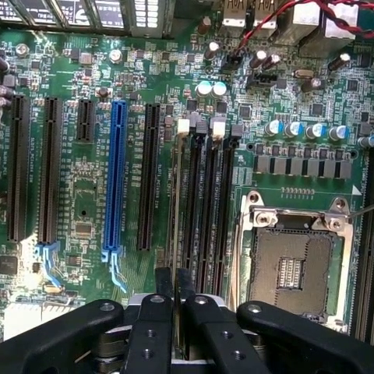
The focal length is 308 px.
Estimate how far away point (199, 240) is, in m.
0.19
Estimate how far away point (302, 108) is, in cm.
19.1
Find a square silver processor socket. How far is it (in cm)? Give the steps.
Position in the image: (296, 264)
Edges: (233, 250), (349, 260)
Apparent size = √((349 - 233)² + (260 - 250)²) = 116 px
Actual size ≈ 7.7 cm
Distance from the camera = focal length × actual size / apparent size = 308 × 7.7 / 116 = 20.4 cm
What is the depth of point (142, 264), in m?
0.20
